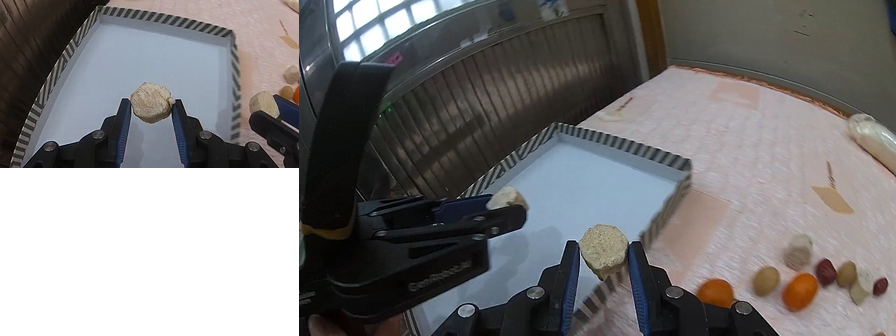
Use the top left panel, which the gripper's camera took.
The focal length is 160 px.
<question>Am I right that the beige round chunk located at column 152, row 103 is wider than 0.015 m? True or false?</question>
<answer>True.</answer>
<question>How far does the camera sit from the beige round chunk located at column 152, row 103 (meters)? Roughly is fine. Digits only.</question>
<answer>0.11</answer>
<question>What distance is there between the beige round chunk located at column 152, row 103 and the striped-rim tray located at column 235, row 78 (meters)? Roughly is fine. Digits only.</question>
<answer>0.13</answer>
